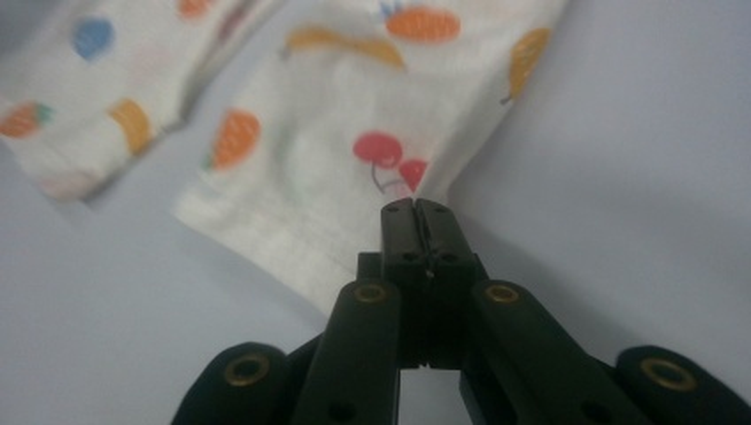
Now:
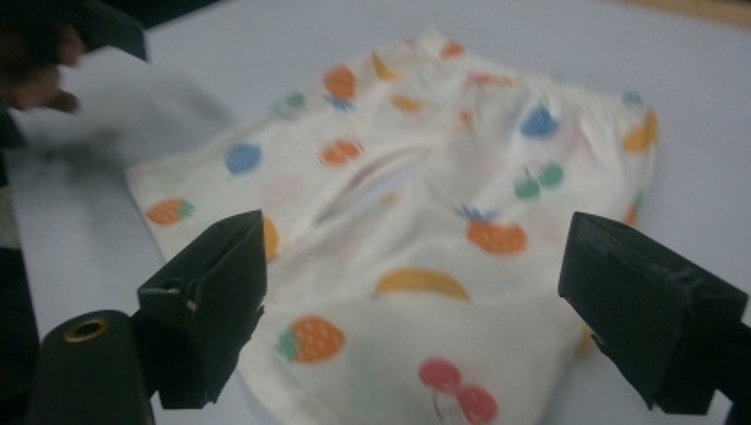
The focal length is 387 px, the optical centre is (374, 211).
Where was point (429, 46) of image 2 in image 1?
out of view
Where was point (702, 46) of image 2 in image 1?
out of view
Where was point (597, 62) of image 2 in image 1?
out of view
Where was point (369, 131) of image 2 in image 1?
out of view
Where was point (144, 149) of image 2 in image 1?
out of view
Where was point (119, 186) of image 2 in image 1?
out of view
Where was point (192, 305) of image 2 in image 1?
on the gripper
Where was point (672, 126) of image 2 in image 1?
out of view
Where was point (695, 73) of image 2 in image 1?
out of view
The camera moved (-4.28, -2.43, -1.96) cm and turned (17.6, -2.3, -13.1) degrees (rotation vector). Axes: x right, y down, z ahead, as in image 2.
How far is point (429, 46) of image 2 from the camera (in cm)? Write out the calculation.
In image 1: out of view, so can't triangulate
Depth ≈ 33.1 cm
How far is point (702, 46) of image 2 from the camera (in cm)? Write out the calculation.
In image 1: out of view, so can't triangulate
Depth ≈ 29.3 cm
